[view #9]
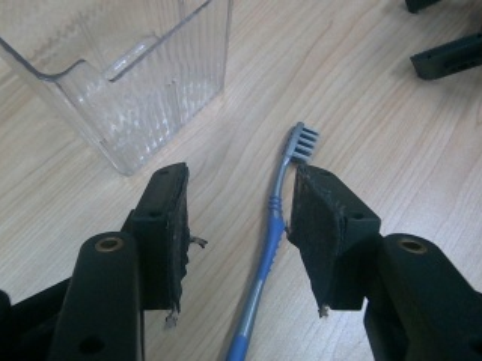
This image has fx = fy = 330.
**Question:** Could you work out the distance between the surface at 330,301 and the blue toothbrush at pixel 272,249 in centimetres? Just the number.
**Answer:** 11.1

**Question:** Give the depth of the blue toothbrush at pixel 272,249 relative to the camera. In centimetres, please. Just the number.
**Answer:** 19.4

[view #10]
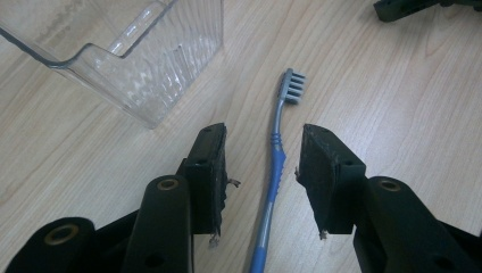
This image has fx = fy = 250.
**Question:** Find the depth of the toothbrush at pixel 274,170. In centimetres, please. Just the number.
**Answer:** 18.3

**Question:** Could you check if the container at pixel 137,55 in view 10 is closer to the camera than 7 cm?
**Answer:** No.

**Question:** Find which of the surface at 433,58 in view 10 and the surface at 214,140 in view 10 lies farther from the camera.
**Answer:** surface at 433,58 in view 10

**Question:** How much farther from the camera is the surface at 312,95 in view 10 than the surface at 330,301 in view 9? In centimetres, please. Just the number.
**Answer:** 12.0

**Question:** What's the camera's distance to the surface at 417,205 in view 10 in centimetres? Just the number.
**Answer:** 6.3

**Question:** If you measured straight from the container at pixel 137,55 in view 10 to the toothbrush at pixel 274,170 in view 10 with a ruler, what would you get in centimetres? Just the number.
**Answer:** 11.8

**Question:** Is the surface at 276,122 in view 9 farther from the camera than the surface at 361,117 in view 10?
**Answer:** Yes.

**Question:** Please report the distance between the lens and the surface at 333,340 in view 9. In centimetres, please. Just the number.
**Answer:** 18.3

